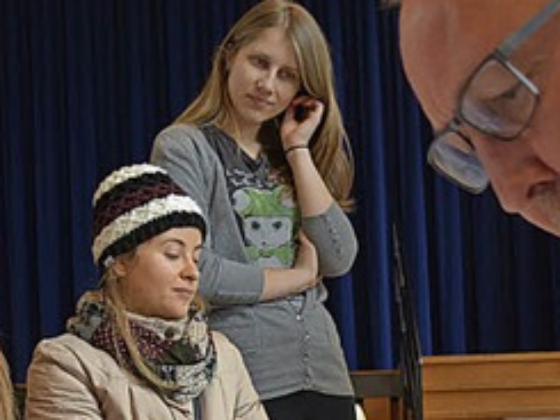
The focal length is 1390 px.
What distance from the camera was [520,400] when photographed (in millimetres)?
5130

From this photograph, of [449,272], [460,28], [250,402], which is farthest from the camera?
[449,272]

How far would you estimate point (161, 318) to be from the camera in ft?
8.70

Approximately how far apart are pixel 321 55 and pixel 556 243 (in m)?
3.55

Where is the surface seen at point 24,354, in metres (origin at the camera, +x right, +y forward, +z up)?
(-1.34, 7.17, -0.76)

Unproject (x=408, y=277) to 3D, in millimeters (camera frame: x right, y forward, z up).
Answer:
(588, 6538, -315)

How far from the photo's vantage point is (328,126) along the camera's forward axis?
3256 millimetres

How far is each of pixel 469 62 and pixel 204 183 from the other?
2.15m

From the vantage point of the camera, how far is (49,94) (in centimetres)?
724

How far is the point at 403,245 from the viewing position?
661cm

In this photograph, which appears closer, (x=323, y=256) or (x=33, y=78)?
(x=323, y=256)

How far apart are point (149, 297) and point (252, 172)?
2.02 feet

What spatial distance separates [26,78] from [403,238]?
219cm

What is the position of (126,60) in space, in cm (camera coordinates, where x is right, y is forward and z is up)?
(-79, 715, 77)

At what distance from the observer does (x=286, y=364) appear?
9.88ft

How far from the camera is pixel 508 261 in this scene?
6542mm

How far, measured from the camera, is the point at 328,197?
126 inches

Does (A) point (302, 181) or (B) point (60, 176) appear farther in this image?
(B) point (60, 176)

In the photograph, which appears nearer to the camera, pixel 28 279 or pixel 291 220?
pixel 291 220

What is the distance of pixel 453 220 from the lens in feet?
21.5

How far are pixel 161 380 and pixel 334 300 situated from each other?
13.6 ft

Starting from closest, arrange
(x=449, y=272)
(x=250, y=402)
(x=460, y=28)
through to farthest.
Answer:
(x=460, y=28) < (x=250, y=402) < (x=449, y=272)

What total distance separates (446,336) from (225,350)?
388 centimetres
